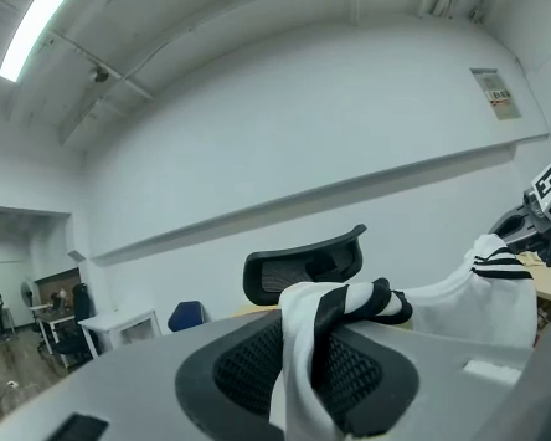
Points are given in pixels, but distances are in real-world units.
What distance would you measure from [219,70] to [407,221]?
2.18m

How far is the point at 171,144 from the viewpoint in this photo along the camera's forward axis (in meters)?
1.65

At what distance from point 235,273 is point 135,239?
117.1 centimetres

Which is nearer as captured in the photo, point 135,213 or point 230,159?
point 230,159

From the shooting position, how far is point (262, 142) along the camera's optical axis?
1376 millimetres

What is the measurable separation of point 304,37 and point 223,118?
1.09 m

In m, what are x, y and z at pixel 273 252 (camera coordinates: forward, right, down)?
(0.405, -0.004, 0.070)

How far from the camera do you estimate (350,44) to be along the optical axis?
46.71 inches

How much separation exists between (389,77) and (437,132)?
1.916ft

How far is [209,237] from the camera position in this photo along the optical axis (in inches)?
64.13

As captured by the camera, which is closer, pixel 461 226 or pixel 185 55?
pixel 461 226

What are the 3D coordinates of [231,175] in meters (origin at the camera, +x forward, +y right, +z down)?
(1.444, -0.349, -0.349)

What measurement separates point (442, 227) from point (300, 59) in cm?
180.8

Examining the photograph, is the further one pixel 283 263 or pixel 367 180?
pixel 367 180

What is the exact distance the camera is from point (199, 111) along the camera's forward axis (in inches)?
61.98

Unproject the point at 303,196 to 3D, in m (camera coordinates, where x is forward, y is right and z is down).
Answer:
(1.389, 0.209, -0.178)

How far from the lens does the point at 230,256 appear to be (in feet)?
5.14

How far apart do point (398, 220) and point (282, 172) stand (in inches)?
36.04

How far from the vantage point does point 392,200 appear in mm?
1185

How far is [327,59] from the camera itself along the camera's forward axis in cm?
124.4

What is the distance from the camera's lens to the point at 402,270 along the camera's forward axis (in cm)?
116.3

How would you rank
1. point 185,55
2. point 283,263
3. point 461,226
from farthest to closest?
1. point 185,55
2. point 461,226
3. point 283,263

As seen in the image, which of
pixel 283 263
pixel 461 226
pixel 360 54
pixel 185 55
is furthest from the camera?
pixel 185 55
